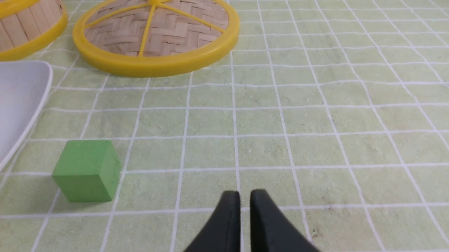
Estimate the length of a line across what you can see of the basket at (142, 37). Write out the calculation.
Actual span ~ 20.8 cm
Opposite edges: (73, 38), (237, 38)
Apparent span = 237 - 73 = 164 px
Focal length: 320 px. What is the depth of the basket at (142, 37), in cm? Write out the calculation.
Distance = focal length * actual span / apparent span = 320 * 20.8 / 164 = 40.6 cm
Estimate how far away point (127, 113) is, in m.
0.32
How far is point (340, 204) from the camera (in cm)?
24.6
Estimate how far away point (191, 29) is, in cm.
40.0
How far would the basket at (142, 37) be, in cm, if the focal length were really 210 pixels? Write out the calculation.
Distance = focal length * actual span / apparent span = 210 * 20.8 / 164 = 26.6 cm
